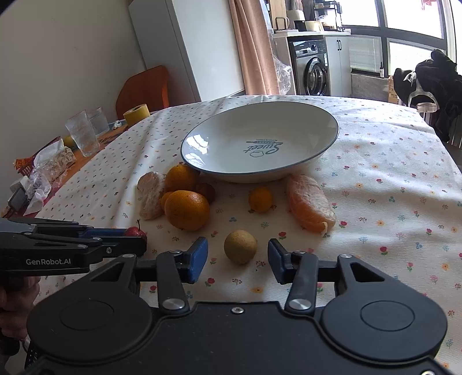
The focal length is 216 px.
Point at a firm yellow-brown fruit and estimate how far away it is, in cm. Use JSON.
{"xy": [240, 246], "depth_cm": 16.3}
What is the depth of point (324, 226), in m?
0.17
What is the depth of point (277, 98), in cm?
48.6
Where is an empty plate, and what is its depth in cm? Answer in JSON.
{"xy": [317, 121], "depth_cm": 28.3}
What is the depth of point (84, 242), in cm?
13.0
